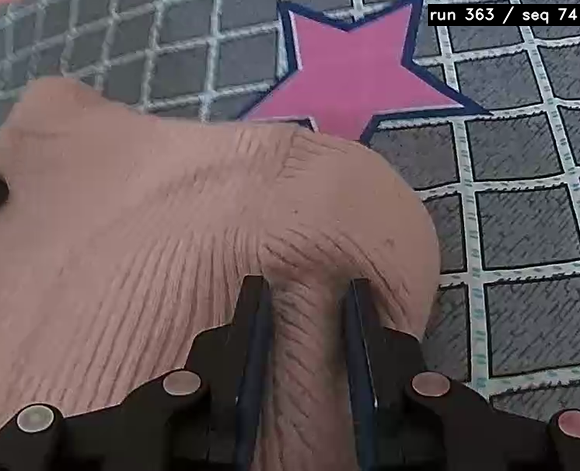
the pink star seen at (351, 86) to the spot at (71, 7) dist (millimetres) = 240
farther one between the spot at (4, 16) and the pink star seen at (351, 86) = spot at (4, 16)
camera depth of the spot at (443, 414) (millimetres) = 75
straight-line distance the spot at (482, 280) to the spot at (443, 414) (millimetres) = 82
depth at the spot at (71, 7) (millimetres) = 311
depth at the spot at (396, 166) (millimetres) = 189
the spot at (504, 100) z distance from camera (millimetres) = 190
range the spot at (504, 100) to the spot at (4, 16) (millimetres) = 405
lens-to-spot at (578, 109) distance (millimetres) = 173
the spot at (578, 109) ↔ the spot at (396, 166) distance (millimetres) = 86
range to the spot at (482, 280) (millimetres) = 147
